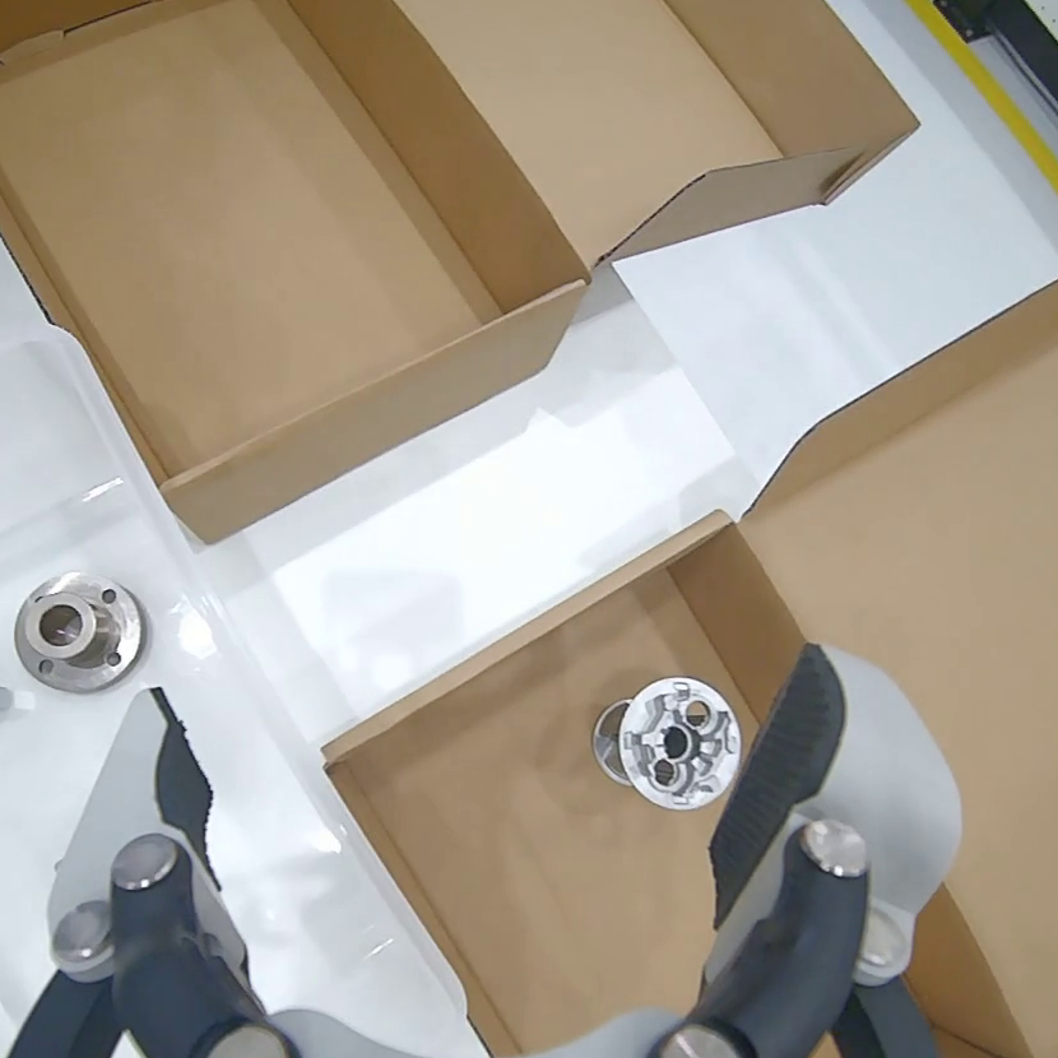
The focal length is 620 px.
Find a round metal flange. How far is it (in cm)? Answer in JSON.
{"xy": [82, 629], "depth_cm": 26.4}
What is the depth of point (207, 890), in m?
0.081
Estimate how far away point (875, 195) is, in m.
1.097
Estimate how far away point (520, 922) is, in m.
0.296
